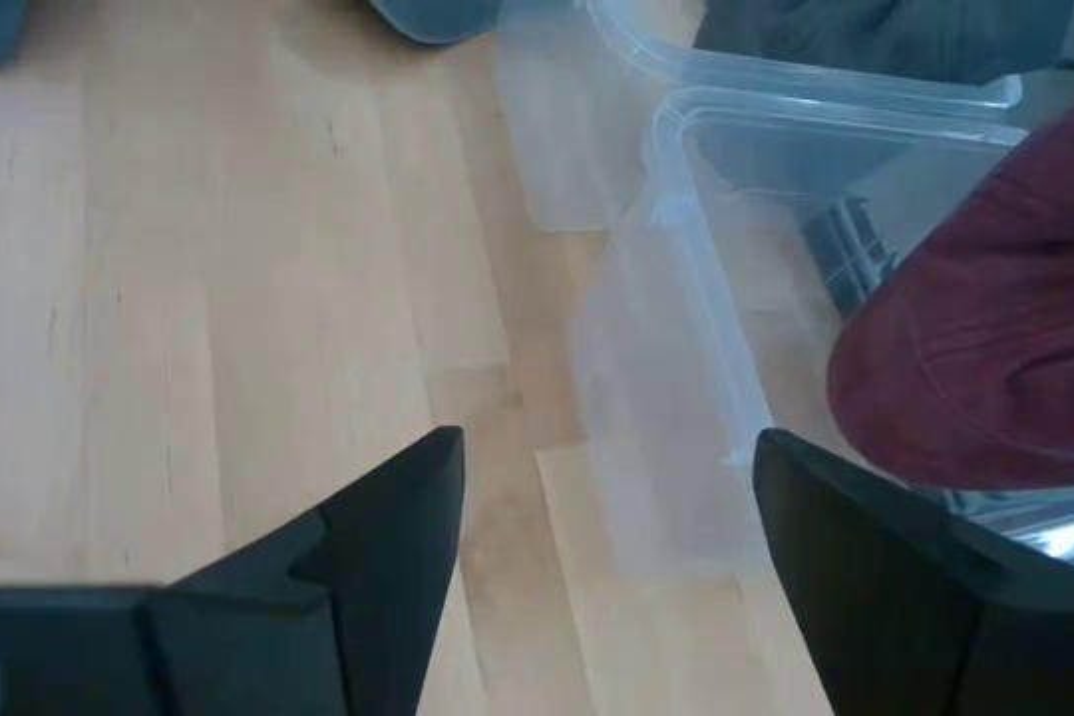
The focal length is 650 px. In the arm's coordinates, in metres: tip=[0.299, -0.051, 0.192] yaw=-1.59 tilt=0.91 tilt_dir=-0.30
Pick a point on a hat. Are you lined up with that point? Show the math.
Hat: pixel (1013, 357)
Where the gripper would land if lowered vertically: (423, 613)
Error right in the picture ≈ 0.230 m
Error up in the picture ≈ 0.102 m
Picture right, in the arm's axes = (cos(yaw), sin(yaw)) = (cos(-1.59), sin(-1.59)) = (-0.019, -1.000)
Picture up, in the arm's axes = (-sin(yaw), cos(yaw)) = (1.000, -0.019)
Move = error right × picture right + error up × picture up = 0.230 × (-0.019, -1.000) + 0.102 × (1.000, -0.019) = (0.098, -0.232) m
Goal = tip + move = (0.299, -0.051) + (0.098, -0.232) = (0.397, -0.283) m
Distance to move = √(0.098² + (-0.232)²) = 0.252 m
Lined up (within 0.02 m)? 0.252 ≥ 0.02, so no
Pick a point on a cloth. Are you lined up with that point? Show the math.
Cloth: pixel (941, 40)
Where the gripper would land if lowered vertically: (423, 613)
Error right in the picture ≈ 0.186 m
Error up in the picture ≈ 0.239 m
Picture right, in the arm's axes = (cos(yaw), sin(yaw)) = (cos(-1.59), sin(-1.59)) = (-0.019, -1.000)
Picture up, in the arm's axes = (-sin(yaw), cos(yaw)) = (1.000, -0.019)
Move = error right × picture right + error up × picture up = 0.186 × (-0.019, -1.000) + 0.239 × (1.000, -0.019) = (0.235, -0.191) m
Goal = tip + move = (0.299, -0.051) + (0.235, -0.191) = (0.534, -0.242) m
Distance to move = √(0.235² + (-0.191)²) = 0.303 m
Lined up (within 0.02 m)? 0.303 ≥ 0.02, so no
